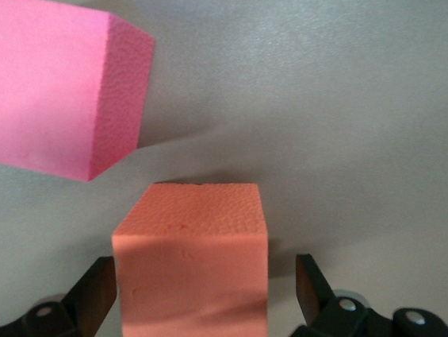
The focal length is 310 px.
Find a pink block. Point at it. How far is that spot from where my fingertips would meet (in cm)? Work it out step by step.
Where the fingertips would meet: at (206, 259), depth ≈ 16.4 cm
Pink block: at (59, 70), depth ≈ 10.3 cm
Forward = object depth - fingertip depth = 10.3 - 16.4 = -6.1 cm
Right of the fingertips ≈ -4.6 cm
Down from the fingertips ≈ -8.6 cm
Total distance = √(forward² + right² + down²) = √((-6.1)² + (-4.6)² + (-8.6)²) = 11.5 cm
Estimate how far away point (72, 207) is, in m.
0.177
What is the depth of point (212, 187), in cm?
16.6
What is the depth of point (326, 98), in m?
0.161
